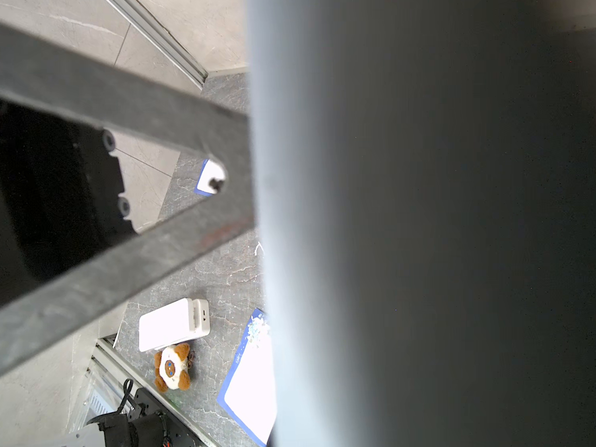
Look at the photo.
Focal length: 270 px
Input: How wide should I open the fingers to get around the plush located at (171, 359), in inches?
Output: In reality, the plush located at (171, 359) is 2.6 inches wide.
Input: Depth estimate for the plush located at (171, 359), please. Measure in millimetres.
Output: Measured from the camera, the plush located at (171, 359) is 504 millimetres away.
